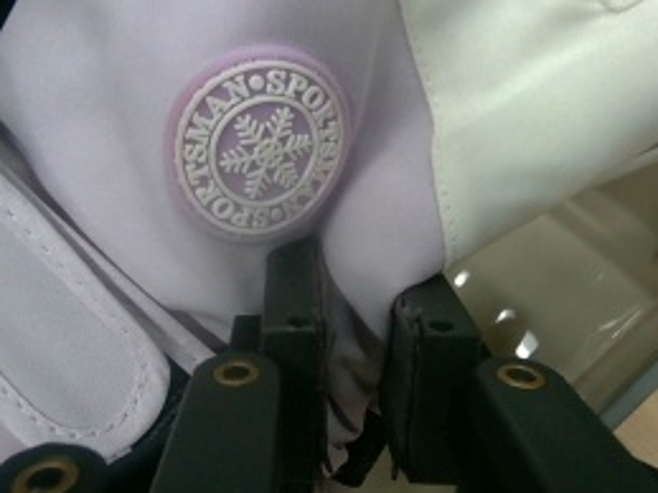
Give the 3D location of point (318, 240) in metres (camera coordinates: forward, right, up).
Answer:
(0.090, -0.002, 0.001)

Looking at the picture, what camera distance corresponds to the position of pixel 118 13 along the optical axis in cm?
7.3

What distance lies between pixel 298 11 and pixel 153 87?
0.071 feet

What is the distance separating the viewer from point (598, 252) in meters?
0.25

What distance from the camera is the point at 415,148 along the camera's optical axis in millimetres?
83

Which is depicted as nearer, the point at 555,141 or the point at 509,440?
the point at 509,440

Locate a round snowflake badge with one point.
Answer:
(262, 146)

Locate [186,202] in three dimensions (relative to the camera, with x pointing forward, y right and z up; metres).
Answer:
(0.077, -0.020, 0.006)

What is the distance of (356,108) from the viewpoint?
0.266 feet

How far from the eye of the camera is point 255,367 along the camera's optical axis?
0.07 metres

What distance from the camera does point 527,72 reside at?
0.266ft

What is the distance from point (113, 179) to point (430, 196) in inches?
1.80

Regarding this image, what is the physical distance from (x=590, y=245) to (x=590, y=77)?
18.4 cm

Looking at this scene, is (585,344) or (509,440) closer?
(509,440)

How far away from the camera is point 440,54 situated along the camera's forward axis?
8.0 centimetres

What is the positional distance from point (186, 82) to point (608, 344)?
212 mm

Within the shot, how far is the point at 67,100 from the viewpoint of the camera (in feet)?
0.24

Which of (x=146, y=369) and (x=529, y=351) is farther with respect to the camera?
(x=529, y=351)
